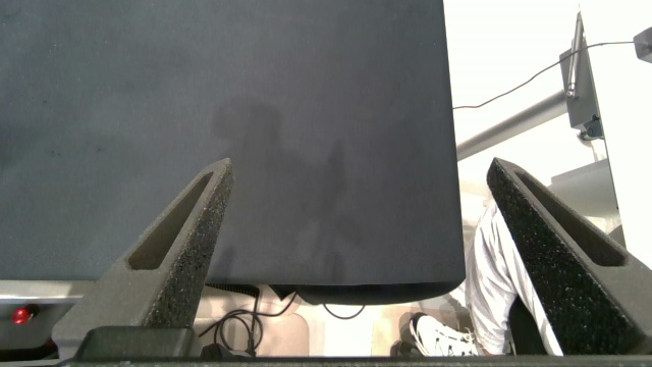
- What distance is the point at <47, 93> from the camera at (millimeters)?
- 279 millimeters
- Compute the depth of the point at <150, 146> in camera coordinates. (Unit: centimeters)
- 29.4 centimeters
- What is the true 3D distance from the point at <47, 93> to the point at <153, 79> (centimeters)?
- 8.3 centimeters
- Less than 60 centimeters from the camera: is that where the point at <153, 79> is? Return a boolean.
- true
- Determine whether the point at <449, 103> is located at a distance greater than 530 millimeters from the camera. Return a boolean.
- false
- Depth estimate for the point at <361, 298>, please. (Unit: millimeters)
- 387 millimeters
